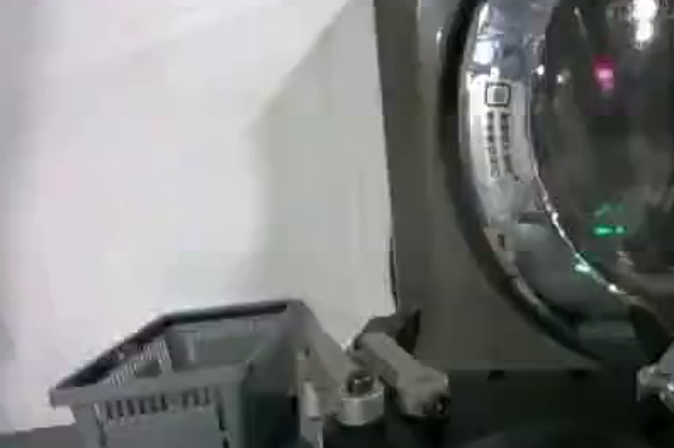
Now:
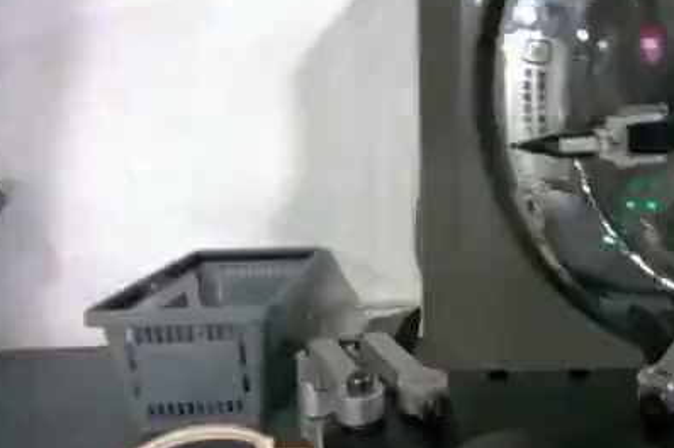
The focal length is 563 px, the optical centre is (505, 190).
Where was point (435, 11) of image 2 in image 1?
[395, 61]
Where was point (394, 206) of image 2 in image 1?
[366, 251]
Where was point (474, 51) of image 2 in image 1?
[437, 97]
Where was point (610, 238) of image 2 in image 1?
[582, 266]
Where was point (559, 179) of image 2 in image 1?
[527, 211]
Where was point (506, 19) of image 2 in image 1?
[466, 66]
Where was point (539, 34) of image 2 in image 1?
[497, 77]
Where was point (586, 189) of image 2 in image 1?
[554, 219]
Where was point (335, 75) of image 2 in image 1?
[297, 126]
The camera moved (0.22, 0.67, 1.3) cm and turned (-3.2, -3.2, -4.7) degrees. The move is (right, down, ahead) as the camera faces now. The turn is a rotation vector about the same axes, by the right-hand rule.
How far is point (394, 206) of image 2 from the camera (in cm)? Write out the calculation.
Same point in image 1: (366, 251)
Lens distortion: small
With the camera's turn undone = (366, 251) rotated by (3.2, 3.2, 4.7) degrees = (396, 209)
Parallax in y = 209 - 206 = 3 px, too small to triangulate
Depth: about 113.9 cm
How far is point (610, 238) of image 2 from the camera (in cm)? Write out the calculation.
Same point in image 1: (582, 266)
Lens distortion: small
With the camera's turn undone = (582, 266) rotated by (3.2, 3.2, 4.7) degrees = (608, 242)
Parallax in y = 242 - 238 = 4 px, too small to triangulate
Depth: about 51.7 cm
